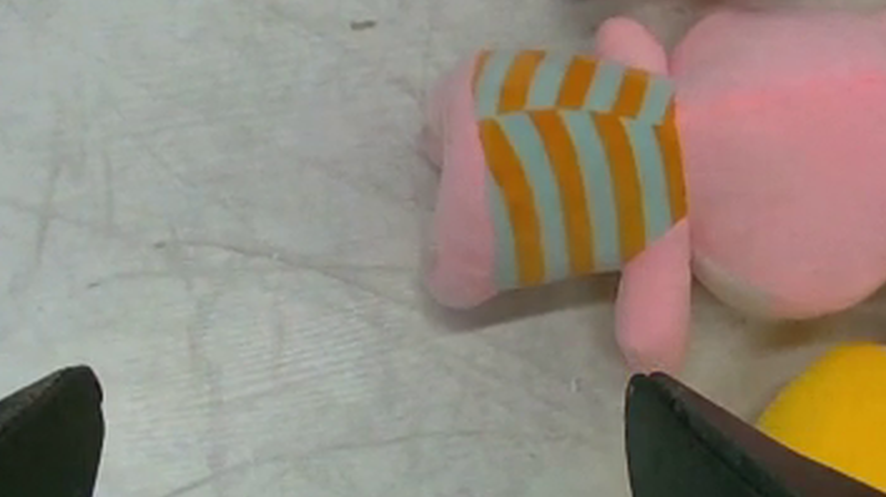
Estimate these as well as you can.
As seen in the frame, on which horizontal side of the pink toy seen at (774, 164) are the fingertips?
=> left
Is a 0.2m forward movement of the gripper going to undershoot the pink toy with the fingertips? Reply YES or NO.
=> NO
